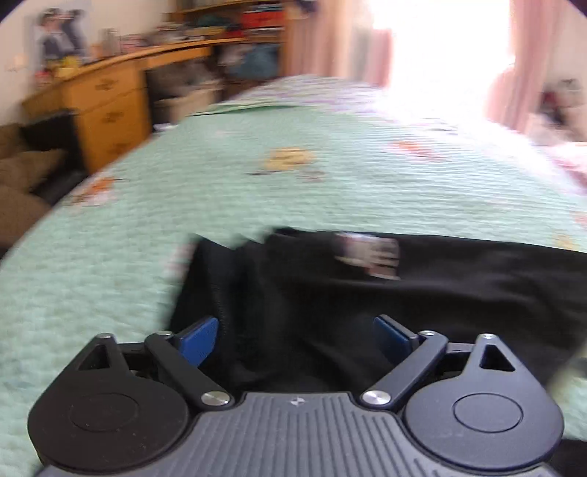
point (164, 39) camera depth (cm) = 125.9
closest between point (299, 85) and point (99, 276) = point (99, 276)
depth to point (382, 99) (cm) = 91.9
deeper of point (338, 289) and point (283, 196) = point (283, 196)
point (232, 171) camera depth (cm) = 39.8
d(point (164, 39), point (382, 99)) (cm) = 151.3
